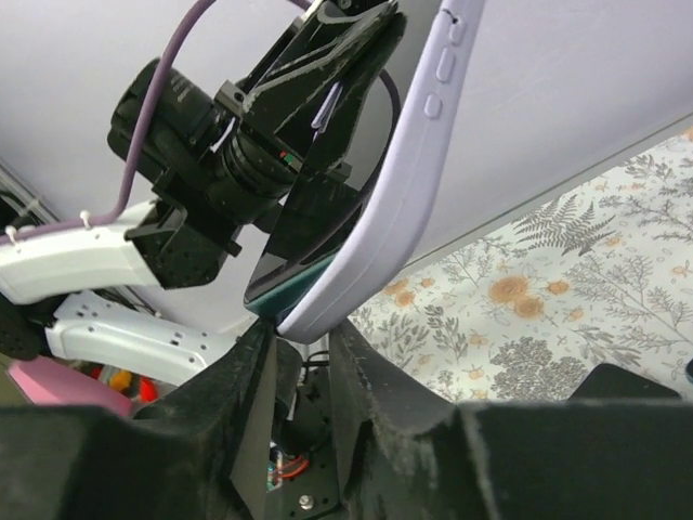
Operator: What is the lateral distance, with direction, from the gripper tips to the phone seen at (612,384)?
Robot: 0.262m to the right
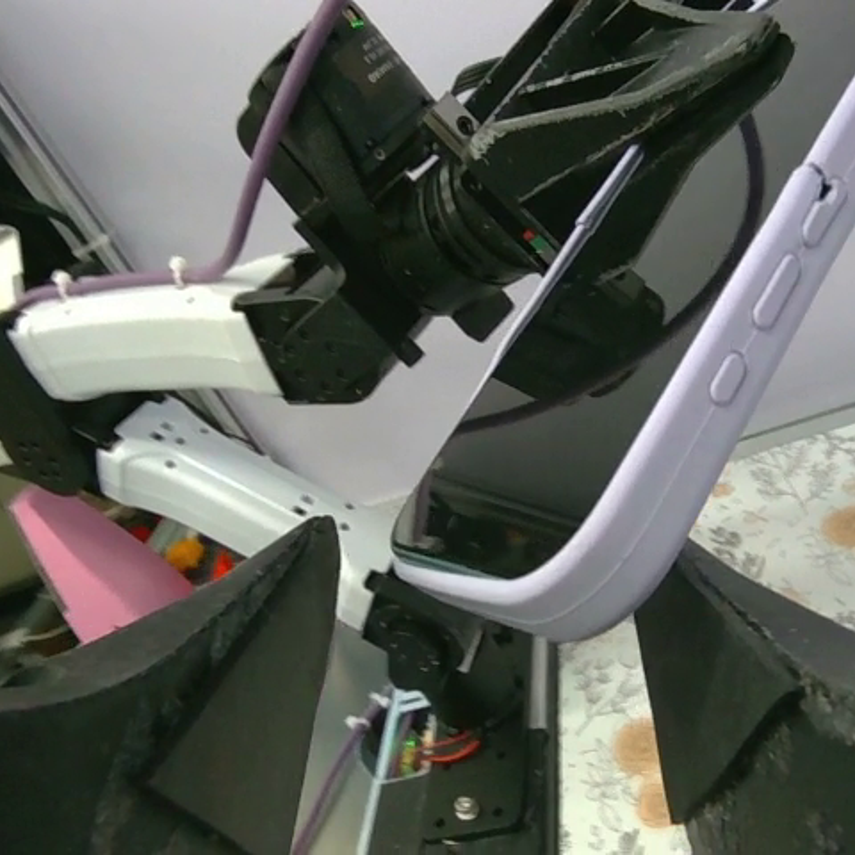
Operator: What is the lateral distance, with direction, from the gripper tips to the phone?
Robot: 0.016m to the right
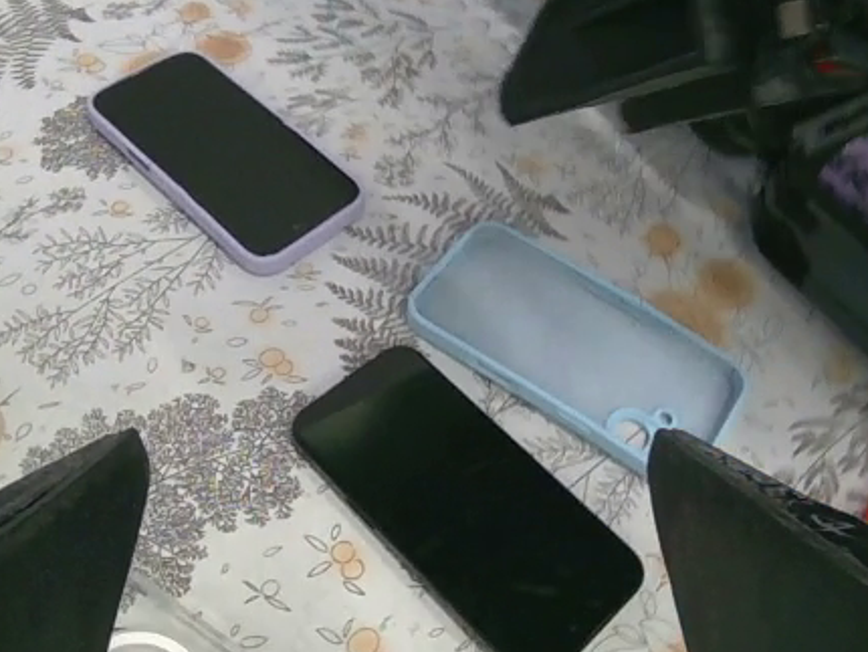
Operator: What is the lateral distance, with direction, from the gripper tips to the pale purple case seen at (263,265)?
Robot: 0.063m to the left
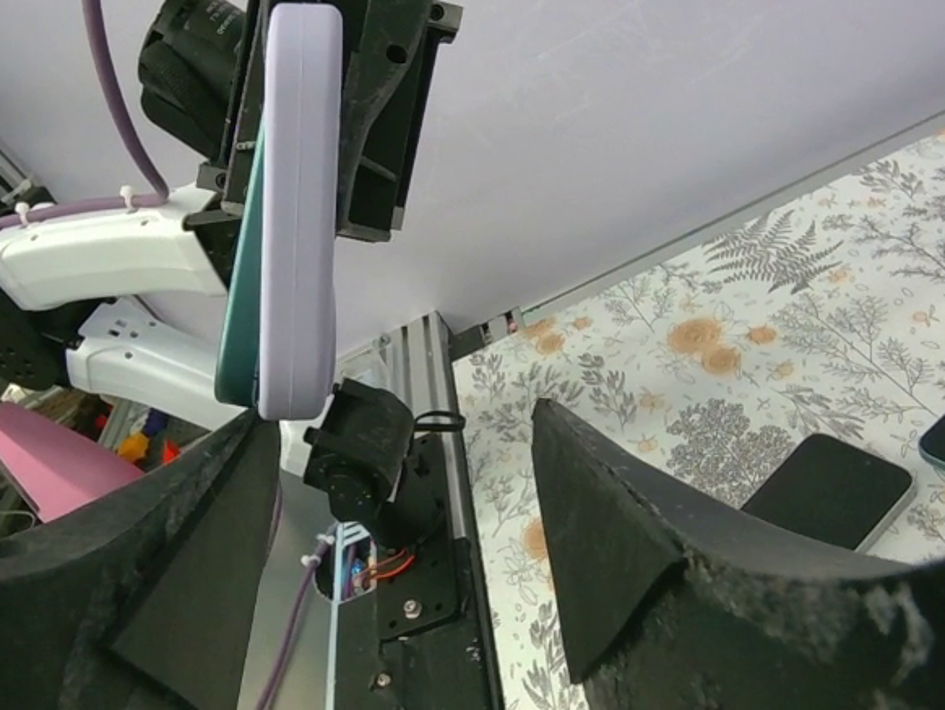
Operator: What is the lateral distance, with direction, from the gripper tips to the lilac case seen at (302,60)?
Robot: 0.016m to the left
